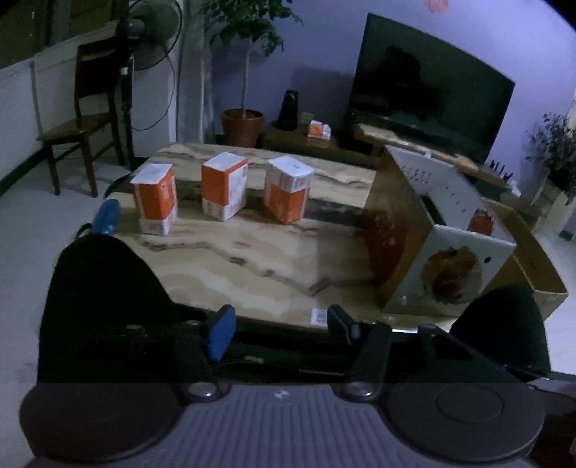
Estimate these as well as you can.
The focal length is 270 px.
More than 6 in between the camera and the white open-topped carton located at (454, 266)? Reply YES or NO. YES
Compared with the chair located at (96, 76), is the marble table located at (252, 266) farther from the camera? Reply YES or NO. NO
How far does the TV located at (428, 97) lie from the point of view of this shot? Around 1218 mm.
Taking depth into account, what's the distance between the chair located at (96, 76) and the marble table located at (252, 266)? Around 1820 mm, point to point.
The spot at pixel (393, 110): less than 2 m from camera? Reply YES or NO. YES
